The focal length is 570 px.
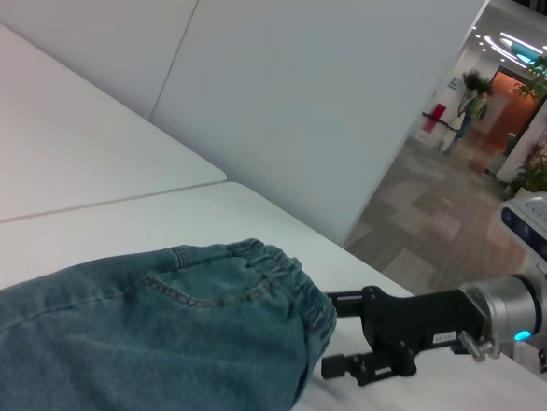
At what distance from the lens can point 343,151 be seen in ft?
2.75

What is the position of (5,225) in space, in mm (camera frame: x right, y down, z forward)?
(-233, 18, 492)

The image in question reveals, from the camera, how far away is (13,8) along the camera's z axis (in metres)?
1.06

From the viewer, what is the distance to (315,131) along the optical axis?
0.85 meters

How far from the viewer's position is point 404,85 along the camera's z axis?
790 mm

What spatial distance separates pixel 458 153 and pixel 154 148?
5.77 m

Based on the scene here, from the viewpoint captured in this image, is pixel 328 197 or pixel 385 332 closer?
pixel 385 332

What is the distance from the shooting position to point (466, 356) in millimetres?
686

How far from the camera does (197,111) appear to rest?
93.6 cm

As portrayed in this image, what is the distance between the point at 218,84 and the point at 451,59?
35.4 centimetres

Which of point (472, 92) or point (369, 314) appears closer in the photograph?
point (369, 314)

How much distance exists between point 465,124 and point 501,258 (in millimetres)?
2378

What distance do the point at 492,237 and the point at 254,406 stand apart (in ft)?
14.62

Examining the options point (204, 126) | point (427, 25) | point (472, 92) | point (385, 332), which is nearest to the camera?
point (385, 332)

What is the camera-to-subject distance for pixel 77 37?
3.329 ft

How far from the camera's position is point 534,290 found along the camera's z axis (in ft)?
1.60

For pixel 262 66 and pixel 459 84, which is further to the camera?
pixel 459 84

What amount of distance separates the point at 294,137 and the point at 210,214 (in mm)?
219

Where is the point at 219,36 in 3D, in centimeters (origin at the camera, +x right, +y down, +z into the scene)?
(-8.5, -26.6, 90.4)

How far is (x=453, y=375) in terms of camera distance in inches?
24.66

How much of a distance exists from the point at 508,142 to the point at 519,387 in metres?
5.75

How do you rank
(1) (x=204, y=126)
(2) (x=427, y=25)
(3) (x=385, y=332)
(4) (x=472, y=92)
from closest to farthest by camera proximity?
(3) (x=385, y=332) → (2) (x=427, y=25) → (1) (x=204, y=126) → (4) (x=472, y=92)

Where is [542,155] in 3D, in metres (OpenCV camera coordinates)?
(2.696, -0.500, 5.842)
